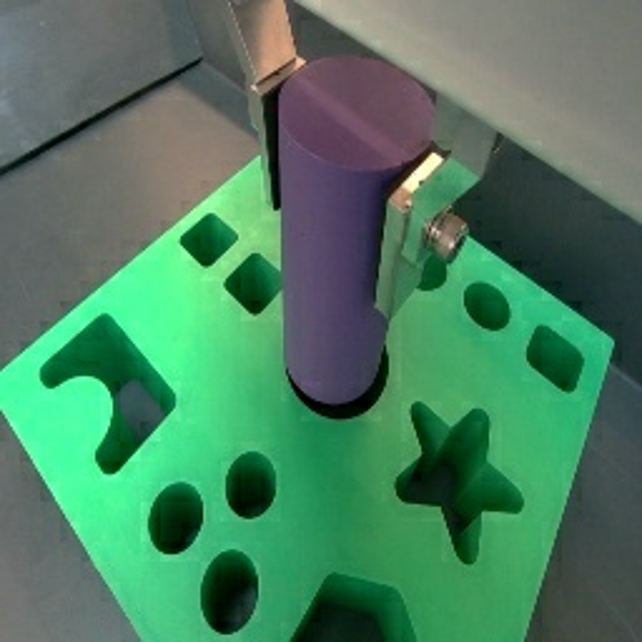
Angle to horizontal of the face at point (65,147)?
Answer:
0 degrees
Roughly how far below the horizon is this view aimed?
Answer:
52 degrees
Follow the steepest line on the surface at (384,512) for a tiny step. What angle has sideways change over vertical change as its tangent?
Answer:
89 degrees
